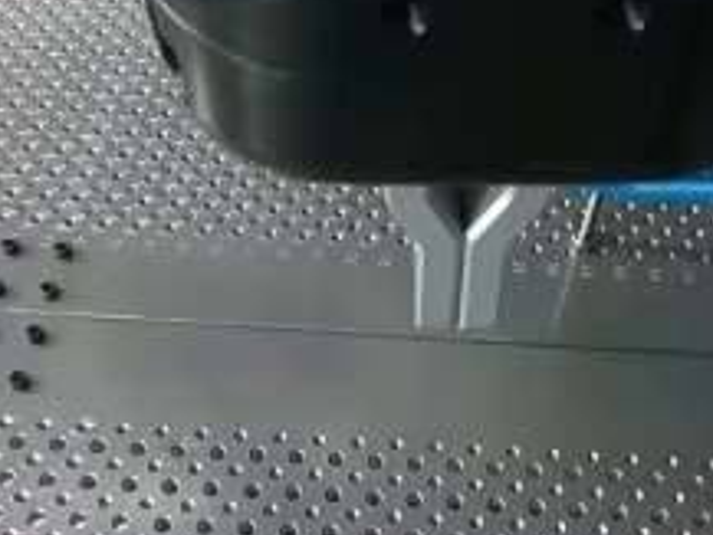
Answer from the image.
the surface at [126, 507] distance to camera = 48.5 cm.
the surface at [432, 415] z distance from camera = 52.2 cm.
less depth (the surface at [211, 231] vs the surface at [458, 523]) = The surface at [458, 523].
direct distance the surface at [126, 507]–the surface at [432, 415] = 16.0 cm.
3D dist the surface at [458, 523] to the surface at [533, 260] = 17.7 cm.
the surface at [103, 369] range from camera = 53.5 cm.
line length the surface at [103, 369] to the surface at [507, 310] = 22.6 cm.
